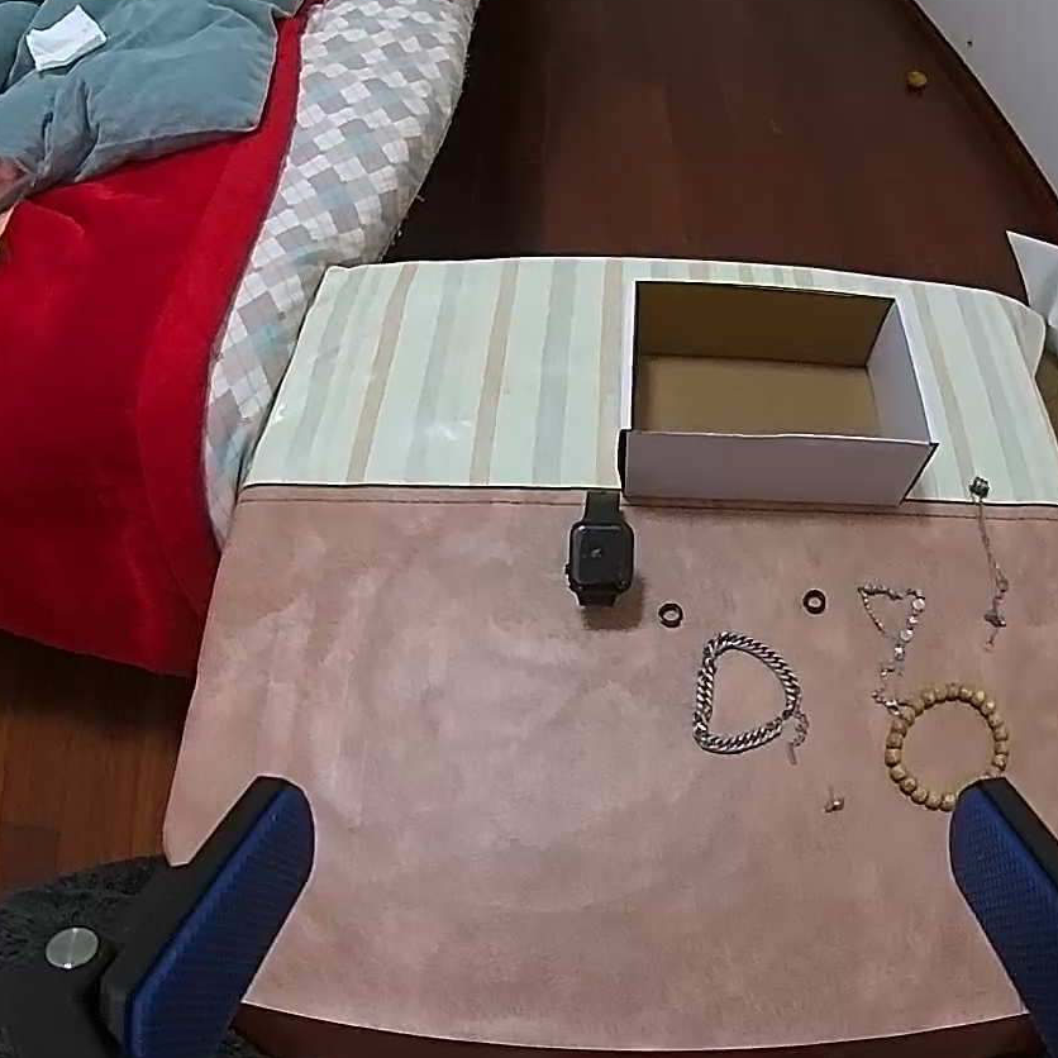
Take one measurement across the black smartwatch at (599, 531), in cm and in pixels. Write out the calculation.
True span ~ 6.4 cm
Endpoints: (599, 491), (599, 605)
Span in the image = 605 - 491 = 114 px
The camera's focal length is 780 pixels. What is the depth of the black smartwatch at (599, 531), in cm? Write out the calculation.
Distance = focal length * true span / span in the image = 780 * 6.4 / 114 = 43.8 cm
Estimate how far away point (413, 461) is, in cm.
48.5
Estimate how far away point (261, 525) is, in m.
0.461
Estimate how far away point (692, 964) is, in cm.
35.3
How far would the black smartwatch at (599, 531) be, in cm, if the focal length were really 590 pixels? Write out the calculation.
Distance = focal length * true span / span in the image = 590 * 6.4 / 114 = 33.1 cm
